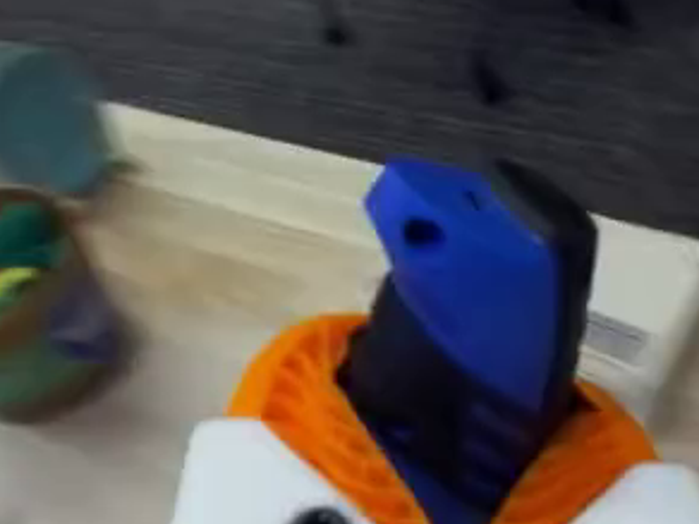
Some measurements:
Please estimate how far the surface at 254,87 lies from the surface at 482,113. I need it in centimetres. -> 69 cm
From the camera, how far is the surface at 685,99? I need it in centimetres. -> The depth is 211 cm.
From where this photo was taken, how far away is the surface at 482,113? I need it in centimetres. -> Around 224 cm.
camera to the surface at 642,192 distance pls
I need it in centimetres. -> I'd say 192 cm.
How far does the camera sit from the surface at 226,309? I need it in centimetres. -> 64 cm.
